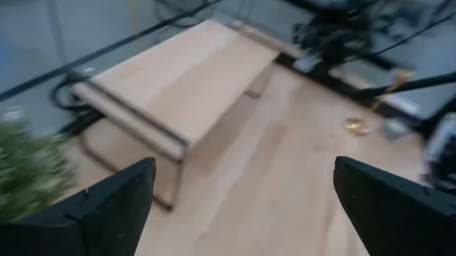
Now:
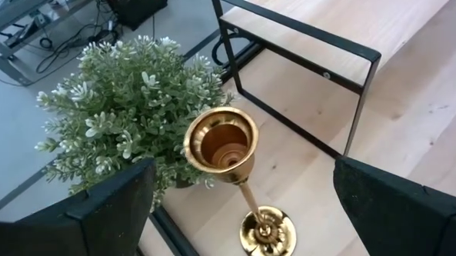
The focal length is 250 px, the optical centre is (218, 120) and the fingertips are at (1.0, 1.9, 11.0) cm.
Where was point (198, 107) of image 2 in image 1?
[43, 178]
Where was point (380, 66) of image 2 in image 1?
[191, 147]
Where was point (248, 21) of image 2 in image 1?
[94, 98]
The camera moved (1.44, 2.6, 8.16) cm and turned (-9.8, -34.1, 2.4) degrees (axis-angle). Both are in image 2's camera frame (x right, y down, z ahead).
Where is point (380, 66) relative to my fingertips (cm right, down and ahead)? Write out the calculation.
Same point in image 1: (191, 147)
Lens distortion: small
With the camera's turn undone = (191, 147) rotated by (9.8, 34.1, -2.4) degrees = (351, 101)
Shift in y = 101 - 66 = 35 px
Pixels from centre = 101 - 120 = -19 px
Depth = (focal length * move down - pixels from centre * move ahead) / shift = (250 * 2.6 - (-19) * 8.16) / 35 = (650 - (-155.04)) / 35 = 805.04 / 35 = 23.0 cm
Right of the camera ~ 15.1 cm
Down from the camera ~ -5.1 cm
From the fingertips = (right, down, depth) - fingertips = (15.1, -5.1, 23.0) - (1.0, 1.9, 11.0) = (14.1, -7.0, 12.0) cm
Between the fingers? no
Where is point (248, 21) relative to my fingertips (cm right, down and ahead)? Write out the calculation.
Same point in image 1: (94, 98)
Lens distortion: small
With the camera's turn undone = (94, 98) rotated by (9.8, 34.1, -2.4) degrees = (249, 59)
Shift in y = 59 - 21 = 38 px
Pixels from centre = 59 - 120 = -61 px
Depth = (focal length * move down - pixels from centre * move ahead) / shift = (250 * 2.6 - (-61) * 8.16) / 38 = (650 - (-497.76)) / 38 = 1147.76 / 38 = 30.2 cm
Right of the camera = (x - centre x) * depth / focal length = (248 - 218) * 30.2 / 250 = 3.6 cm
Down from the camera = (y - centre y) * depth / focal length = (21 - 120) * 30.2 / 250 = -12.0 cm
From the fingertips = (right, down, depth) - fingertips = (3.6, -12.0, 30.2) - (1.0, 1.9, 11.0) = (2.6, -13.9, 19.2) cm
Between the fingers? no
